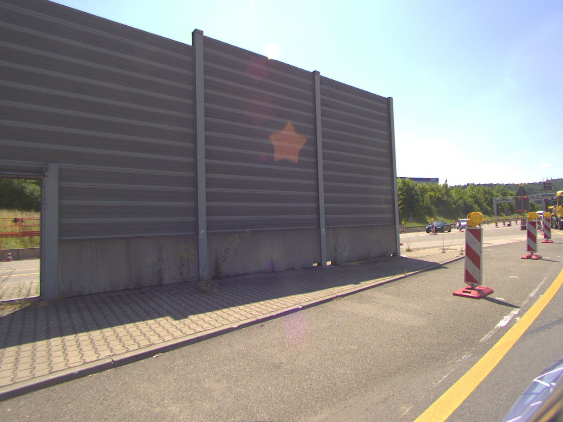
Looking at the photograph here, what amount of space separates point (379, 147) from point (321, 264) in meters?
4.94

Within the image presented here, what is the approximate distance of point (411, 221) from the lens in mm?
71063

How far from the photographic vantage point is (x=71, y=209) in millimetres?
6349

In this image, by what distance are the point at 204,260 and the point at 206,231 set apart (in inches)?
24.4

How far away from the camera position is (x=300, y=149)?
1026 centimetres

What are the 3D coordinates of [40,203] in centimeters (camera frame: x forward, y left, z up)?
(598, 425, 13)

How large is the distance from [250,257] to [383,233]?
5.75m

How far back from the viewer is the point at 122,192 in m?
6.93

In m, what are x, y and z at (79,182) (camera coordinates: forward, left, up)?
(6.46, 3.83, 0.52)

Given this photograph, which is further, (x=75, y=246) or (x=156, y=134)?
(x=156, y=134)

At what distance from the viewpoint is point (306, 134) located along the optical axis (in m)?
10.4

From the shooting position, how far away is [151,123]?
7412 millimetres

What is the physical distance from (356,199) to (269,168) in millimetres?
3761

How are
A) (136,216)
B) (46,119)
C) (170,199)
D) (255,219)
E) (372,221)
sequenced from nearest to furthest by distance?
(46,119) < (136,216) < (170,199) < (255,219) < (372,221)

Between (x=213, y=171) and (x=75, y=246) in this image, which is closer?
(x=75, y=246)

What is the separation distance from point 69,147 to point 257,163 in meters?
4.40

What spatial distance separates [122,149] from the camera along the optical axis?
6.98 meters

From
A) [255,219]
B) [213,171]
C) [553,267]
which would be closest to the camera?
[213,171]

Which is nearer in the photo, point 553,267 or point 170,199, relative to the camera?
point 170,199

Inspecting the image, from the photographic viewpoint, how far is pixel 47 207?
6003 millimetres

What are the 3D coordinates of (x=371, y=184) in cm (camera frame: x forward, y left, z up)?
(1229, -310, 88)

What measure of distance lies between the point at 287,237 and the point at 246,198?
5.42 ft

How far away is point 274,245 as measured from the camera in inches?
368
